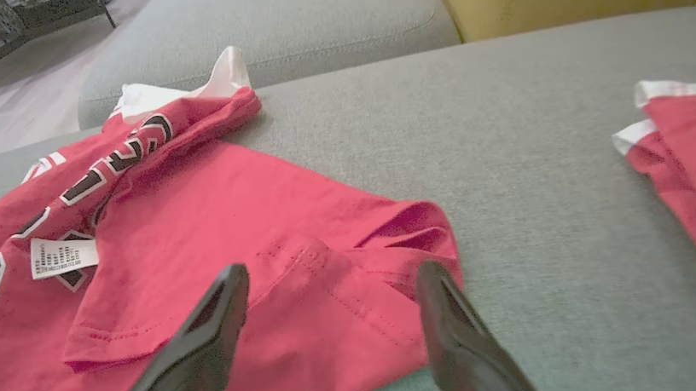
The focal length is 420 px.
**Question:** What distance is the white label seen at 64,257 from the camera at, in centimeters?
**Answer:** approximately 20.7 cm

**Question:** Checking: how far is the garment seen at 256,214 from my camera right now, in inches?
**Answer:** approximately 9.1 in

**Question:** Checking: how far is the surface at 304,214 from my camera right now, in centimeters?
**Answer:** approximately 22.0 cm

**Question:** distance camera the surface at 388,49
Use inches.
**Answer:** approximately 21.8 in

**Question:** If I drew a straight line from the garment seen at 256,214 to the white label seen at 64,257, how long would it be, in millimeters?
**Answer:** approximately 100 mm

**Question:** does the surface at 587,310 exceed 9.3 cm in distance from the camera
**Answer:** yes

